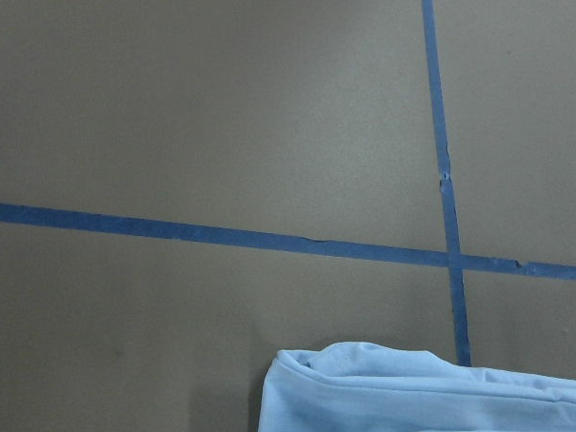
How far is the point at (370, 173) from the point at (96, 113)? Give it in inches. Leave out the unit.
6.9
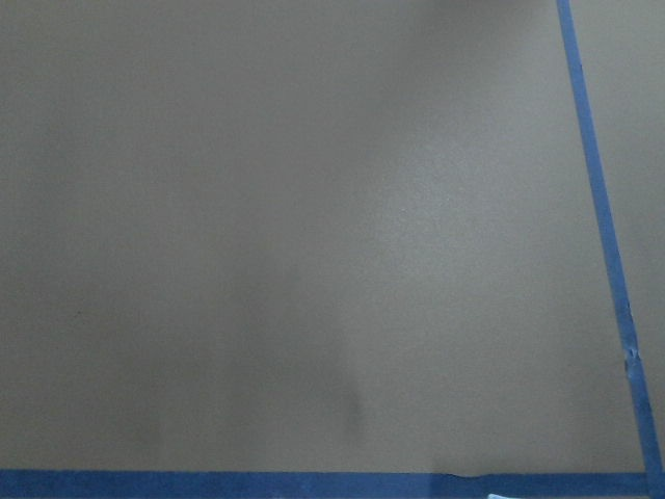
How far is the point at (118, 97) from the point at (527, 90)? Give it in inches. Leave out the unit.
9.1
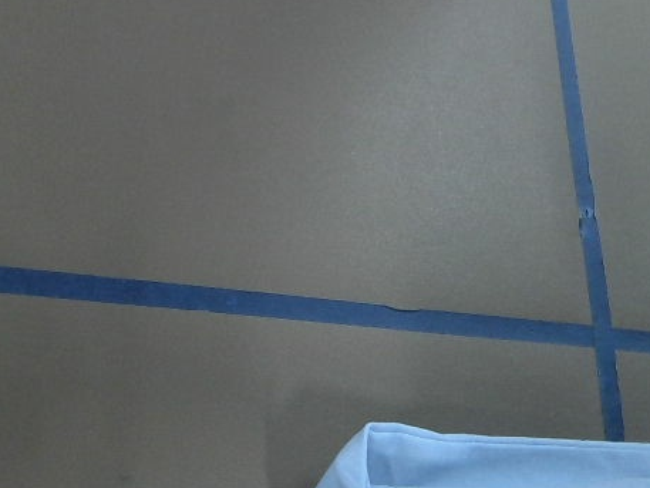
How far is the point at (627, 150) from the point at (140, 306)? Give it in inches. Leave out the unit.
9.9
